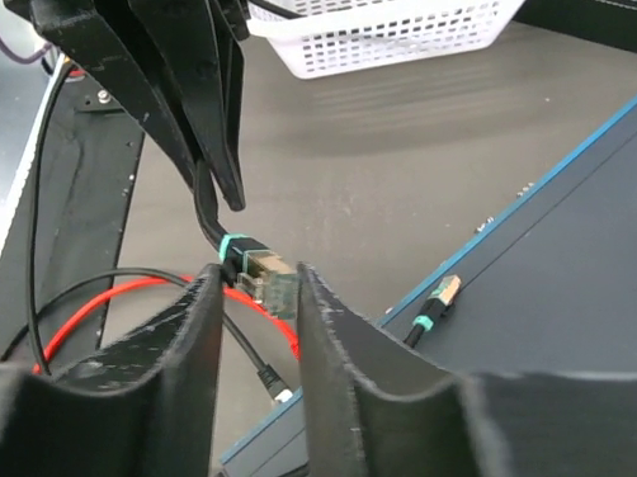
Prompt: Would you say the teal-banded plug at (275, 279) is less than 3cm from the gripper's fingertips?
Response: Yes

